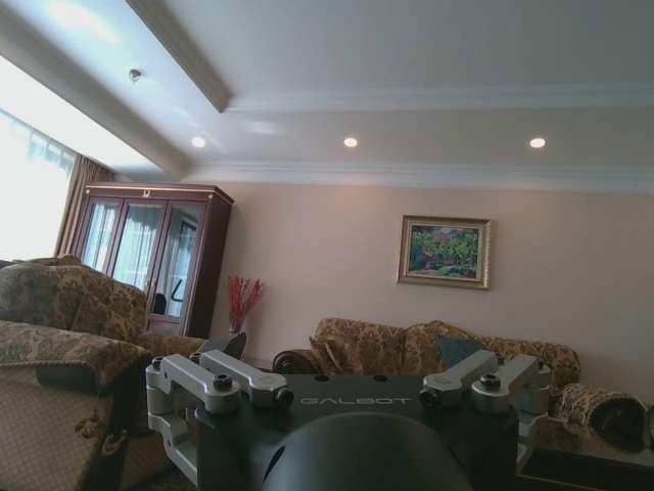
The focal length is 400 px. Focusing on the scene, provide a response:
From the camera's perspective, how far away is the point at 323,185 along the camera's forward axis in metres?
4.097

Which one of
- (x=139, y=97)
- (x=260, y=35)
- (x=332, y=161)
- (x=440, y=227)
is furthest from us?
(x=332, y=161)

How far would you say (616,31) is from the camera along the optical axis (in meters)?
2.222

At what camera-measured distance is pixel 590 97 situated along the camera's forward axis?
2.677 meters

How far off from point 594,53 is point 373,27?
134.7cm

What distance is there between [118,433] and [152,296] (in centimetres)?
226.3

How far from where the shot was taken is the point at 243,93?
10.736 ft

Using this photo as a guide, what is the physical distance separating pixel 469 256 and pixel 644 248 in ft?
4.570

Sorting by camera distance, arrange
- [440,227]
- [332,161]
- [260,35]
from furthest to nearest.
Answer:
[332,161], [440,227], [260,35]

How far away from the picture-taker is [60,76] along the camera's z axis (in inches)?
116.09

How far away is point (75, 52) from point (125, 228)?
68.48 inches

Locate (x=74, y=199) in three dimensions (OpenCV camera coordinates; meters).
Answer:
(-2.613, -0.515, 4.202)

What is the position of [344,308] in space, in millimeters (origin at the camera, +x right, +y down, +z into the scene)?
(223, 558, 3740)

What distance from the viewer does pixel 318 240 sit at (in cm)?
396.3

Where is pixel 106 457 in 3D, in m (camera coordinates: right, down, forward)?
(-0.839, 0.820, 1.553)

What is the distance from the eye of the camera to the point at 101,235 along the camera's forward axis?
4.165 meters

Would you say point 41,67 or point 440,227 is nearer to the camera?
point 41,67

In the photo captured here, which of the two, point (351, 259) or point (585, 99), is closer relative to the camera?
point (585, 99)

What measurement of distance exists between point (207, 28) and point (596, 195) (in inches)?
134.82

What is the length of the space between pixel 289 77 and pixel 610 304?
3.155 meters

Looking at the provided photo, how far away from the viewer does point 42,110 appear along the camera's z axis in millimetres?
3337

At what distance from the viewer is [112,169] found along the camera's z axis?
4.532 m
